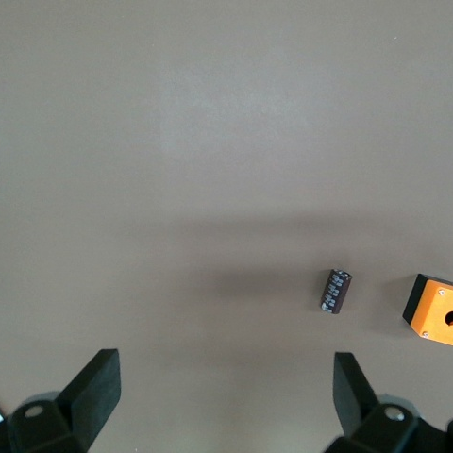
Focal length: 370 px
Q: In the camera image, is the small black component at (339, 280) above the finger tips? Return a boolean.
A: True.
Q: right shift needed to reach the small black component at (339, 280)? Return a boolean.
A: True
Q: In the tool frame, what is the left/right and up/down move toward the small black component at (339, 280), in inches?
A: 5.4 inches right / 2.4 inches down.
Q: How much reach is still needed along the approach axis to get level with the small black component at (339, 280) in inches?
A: 14.3 inches forward.
